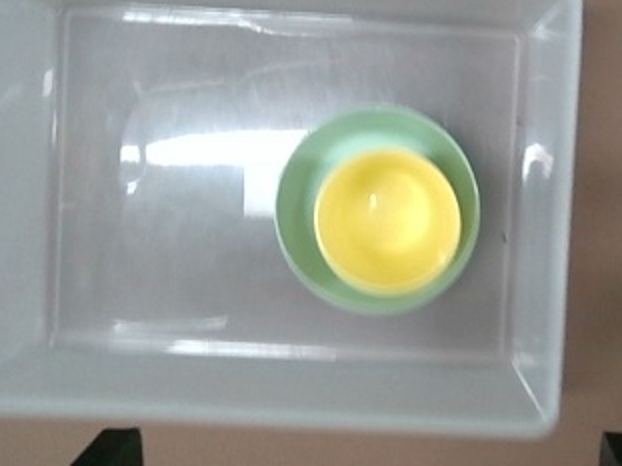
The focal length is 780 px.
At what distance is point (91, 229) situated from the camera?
516mm

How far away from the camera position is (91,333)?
0.522 meters

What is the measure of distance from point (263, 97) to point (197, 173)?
6.4cm

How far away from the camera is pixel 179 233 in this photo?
51.0 centimetres

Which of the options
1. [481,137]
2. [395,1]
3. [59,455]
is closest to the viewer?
[395,1]

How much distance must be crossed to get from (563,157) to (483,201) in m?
0.107

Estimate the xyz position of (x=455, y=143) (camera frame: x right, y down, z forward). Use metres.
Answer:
(0.084, -0.052, 0.442)

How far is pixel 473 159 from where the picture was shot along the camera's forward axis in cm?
48.5

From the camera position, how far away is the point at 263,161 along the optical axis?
1.638 feet

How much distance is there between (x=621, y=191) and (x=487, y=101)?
0.104 meters

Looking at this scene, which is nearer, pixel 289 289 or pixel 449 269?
pixel 449 269

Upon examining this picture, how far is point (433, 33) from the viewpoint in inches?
18.88

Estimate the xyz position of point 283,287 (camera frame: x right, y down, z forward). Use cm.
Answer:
(-1.6, 3.4, 50.5)

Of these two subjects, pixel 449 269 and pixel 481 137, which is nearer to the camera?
pixel 449 269

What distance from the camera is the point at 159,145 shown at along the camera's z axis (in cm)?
50.6

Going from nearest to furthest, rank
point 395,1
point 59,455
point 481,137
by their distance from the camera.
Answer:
1. point 395,1
2. point 481,137
3. point 59,455

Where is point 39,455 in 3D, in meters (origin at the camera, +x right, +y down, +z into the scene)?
(-0.172, 0.141, 0.533)

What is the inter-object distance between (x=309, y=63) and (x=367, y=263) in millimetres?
146

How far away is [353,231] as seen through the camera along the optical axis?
0.425 m

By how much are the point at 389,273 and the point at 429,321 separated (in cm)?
9.4

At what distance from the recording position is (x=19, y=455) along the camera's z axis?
534 millimetres

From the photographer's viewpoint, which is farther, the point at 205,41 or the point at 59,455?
the point at 59,455

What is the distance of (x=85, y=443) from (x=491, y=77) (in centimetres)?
35.0
